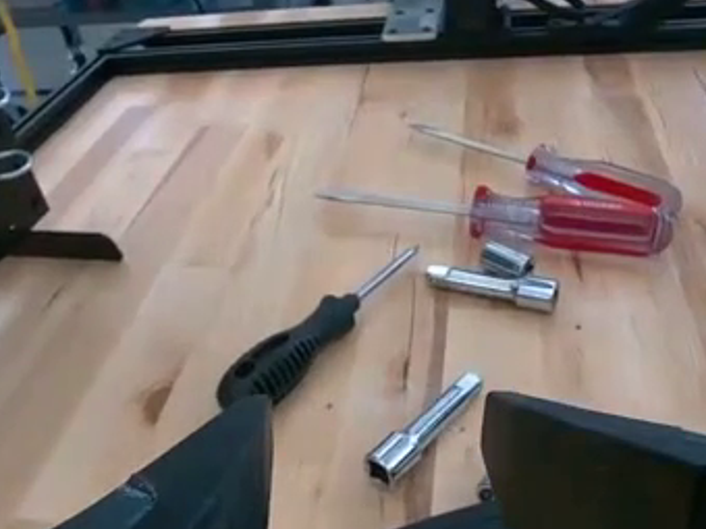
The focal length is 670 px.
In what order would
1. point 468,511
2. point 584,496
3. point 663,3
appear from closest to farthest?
point 584,496 < point 468,511 < point 663,3

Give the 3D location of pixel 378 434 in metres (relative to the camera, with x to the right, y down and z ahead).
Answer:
(0.011, 0.076, 0.296)

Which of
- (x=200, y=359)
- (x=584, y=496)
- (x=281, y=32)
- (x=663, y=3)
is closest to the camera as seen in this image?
(x=584, y=496)

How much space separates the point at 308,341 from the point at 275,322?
0.151 ft

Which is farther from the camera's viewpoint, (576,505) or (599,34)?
(599,34)

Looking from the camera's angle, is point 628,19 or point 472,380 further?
point 628,19

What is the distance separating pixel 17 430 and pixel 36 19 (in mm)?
2721

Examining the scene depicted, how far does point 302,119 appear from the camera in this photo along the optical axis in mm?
572

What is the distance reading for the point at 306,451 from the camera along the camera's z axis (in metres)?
0.292

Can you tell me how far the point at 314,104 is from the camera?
593mm

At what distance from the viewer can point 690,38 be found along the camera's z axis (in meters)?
0.601

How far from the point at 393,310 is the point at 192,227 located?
0.164 m

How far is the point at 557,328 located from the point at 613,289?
0.150 feet

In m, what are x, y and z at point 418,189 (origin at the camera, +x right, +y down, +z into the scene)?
(0.044, -0.050, 0.463)

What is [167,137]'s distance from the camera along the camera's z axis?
1.866ft

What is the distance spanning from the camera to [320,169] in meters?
0.498

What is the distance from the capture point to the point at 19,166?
1.241ft

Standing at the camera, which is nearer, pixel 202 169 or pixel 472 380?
pixel 472 380

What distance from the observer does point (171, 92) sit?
65.6 cm

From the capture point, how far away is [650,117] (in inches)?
20.29

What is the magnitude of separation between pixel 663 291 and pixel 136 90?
521mm

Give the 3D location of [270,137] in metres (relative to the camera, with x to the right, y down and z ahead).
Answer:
(-0.067, -0.101, 0.548)

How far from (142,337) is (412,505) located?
0.593 feet
